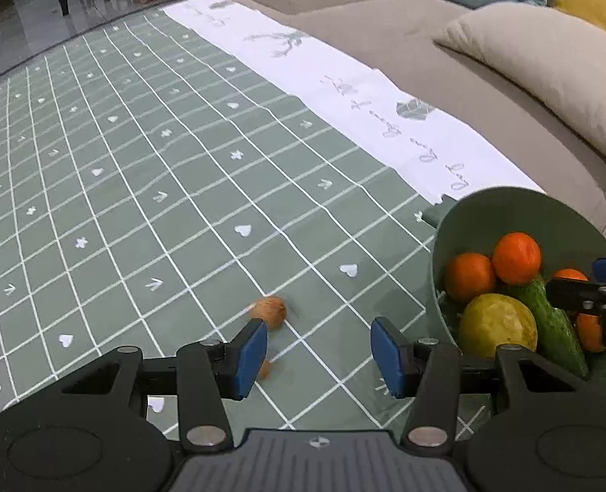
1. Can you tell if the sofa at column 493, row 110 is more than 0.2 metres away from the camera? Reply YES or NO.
YES
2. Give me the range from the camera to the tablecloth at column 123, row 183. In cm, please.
I'd say 39.0 centimetres.
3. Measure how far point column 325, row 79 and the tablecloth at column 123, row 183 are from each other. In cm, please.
Approximately 31.9 centimetres.
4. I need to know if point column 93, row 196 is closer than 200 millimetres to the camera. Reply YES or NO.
NO
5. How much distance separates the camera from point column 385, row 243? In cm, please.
34.8 centimetres, roughly.
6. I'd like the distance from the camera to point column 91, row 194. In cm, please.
I'd say 38.0 centimetres.
